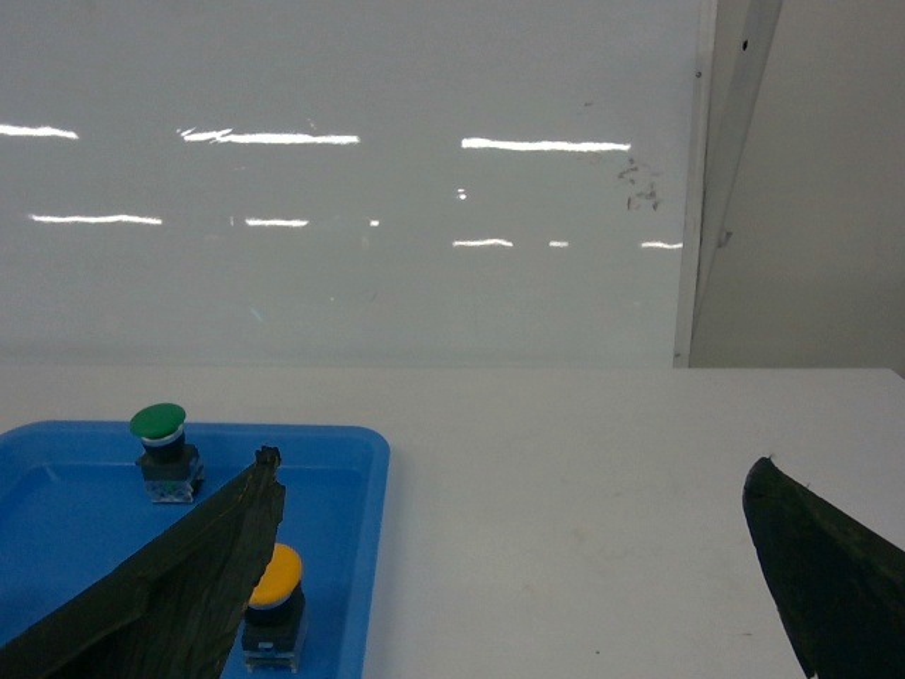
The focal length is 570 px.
(1) How wide does the green button at (160, 426) measure?
(A) 0.024 meters (B) 0.038 meters
Solution: (B) 0.038 meters
(2) How far off is the green button at (160, 426) from whoever took this picture?
(A) 0.412 meters (B) 0.196 meters (C) 0.093 meters
Solution: (A) 0.412 meters
